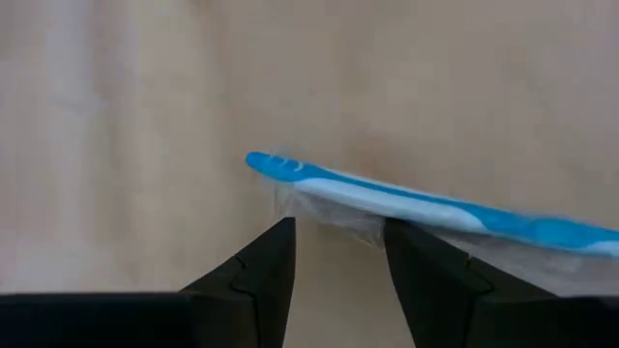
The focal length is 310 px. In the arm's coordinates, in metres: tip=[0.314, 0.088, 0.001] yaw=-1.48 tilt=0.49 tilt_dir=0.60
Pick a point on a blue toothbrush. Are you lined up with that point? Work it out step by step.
Blue toothbrush: at (416, 205)
Spot straight below the gripper: (341, 227)
Offset right in the image ≈ 0.025 m
Offset up in the image ≈ 0.008 m
Image right, in the arm's axes = (cos(yaw), sin(yaw)) = (cos(-1.48), sin(-1.48)) = (0.091, -0.996)
Image up, in the arm's axes = (-sin(yaw), cos(yaw)) = (0.996, 0.091)
Move = offset right · image right + offset up · image up = 0.025 · (0.091, -0.996) + 0.008 · (0.996, 0.091) = (0.010, -0.024) m
Target = tip + move = (0.314, 0.088) + (0.010, -0.024) = (0.324, 0.064) m
Length of the move = √(0.010² + (-0.024)²) = 0.026 m
Lined up (within 0.02 m)? 0.026 ≥ 0.02, so no
